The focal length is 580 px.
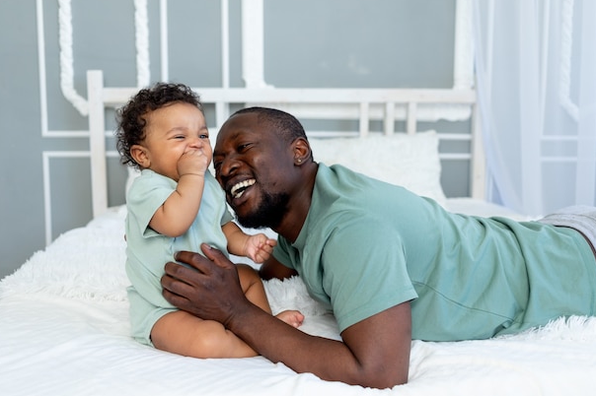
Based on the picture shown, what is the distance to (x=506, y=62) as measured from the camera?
2190 millimetres

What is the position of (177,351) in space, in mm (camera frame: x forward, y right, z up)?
(1049, -217, -275)

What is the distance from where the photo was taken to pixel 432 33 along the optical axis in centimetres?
271

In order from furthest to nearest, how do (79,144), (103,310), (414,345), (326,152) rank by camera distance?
(79,144) > (326,152) > (103,310) > (414,345)

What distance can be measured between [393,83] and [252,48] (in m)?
0.68

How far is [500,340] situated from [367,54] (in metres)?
1.87

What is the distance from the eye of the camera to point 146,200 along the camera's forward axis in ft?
3.68

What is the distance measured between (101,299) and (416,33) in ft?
6.42

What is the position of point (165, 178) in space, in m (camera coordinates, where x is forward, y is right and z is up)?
(1.19, -0.27, 0.04)

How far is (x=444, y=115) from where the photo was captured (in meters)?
2.75

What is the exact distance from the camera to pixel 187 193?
1.11 metres

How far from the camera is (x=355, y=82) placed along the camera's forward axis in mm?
2733

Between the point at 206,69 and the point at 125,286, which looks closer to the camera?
the point at 125,286

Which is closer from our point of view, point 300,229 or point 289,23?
point 300,229

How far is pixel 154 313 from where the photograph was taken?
3.66 ft

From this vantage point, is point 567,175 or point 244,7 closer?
point 567,175

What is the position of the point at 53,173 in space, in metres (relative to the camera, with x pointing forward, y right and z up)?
(2.79, -1.17, 0.12)

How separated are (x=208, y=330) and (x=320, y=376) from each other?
223mm

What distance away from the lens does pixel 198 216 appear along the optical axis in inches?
48.3

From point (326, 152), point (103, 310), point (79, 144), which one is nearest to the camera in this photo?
point (103, 310)

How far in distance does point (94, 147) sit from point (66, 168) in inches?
10.8

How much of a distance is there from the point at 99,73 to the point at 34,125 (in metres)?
0.47

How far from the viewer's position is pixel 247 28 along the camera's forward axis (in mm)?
2670
